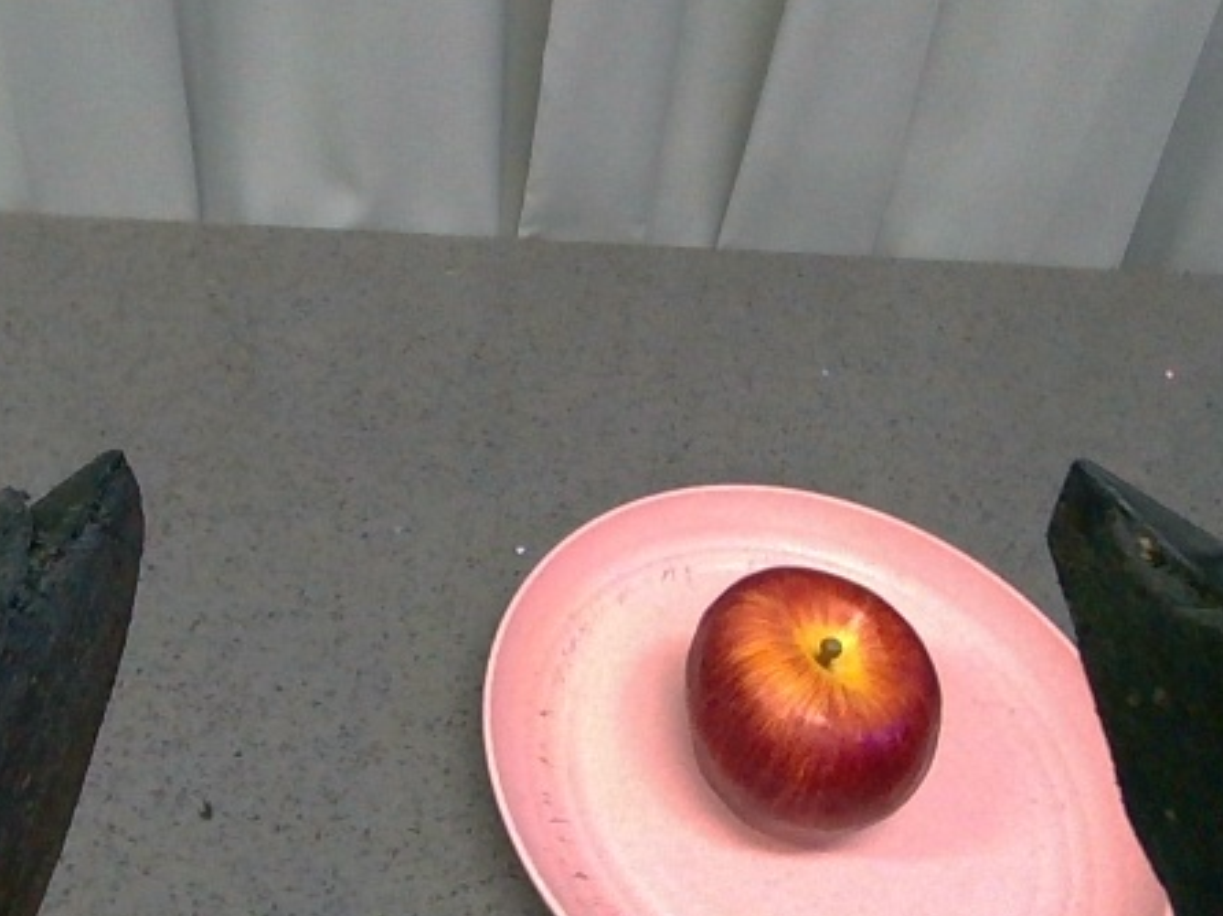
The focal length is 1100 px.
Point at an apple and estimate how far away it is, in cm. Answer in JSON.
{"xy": [807, 676], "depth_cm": 33.9}
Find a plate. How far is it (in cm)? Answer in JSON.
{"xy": [1015, 840], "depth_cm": 36.6}
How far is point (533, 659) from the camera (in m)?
0.41
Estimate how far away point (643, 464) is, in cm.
52.8
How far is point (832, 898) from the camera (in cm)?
34.7
